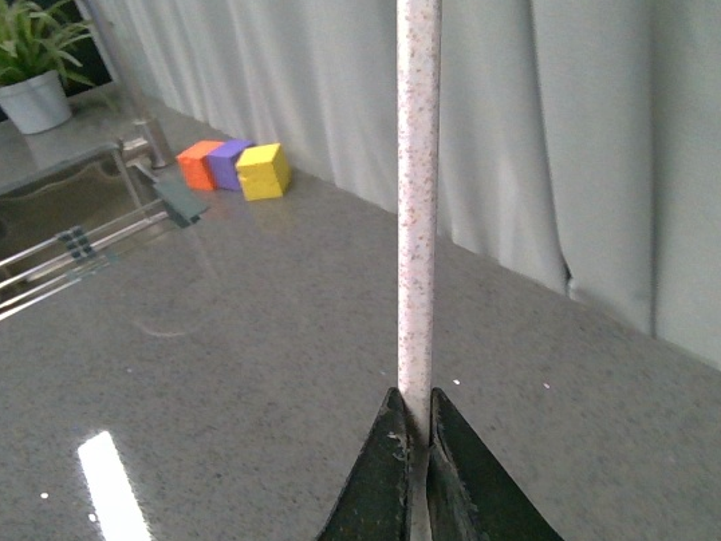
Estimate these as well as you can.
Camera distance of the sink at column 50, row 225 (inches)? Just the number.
38.3
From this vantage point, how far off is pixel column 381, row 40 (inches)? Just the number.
21.4
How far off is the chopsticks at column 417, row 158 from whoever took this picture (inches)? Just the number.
3.2
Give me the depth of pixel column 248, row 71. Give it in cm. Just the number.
84.0
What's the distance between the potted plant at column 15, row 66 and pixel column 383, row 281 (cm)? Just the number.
122.1
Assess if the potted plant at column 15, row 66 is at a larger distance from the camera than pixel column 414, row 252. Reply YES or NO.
YES
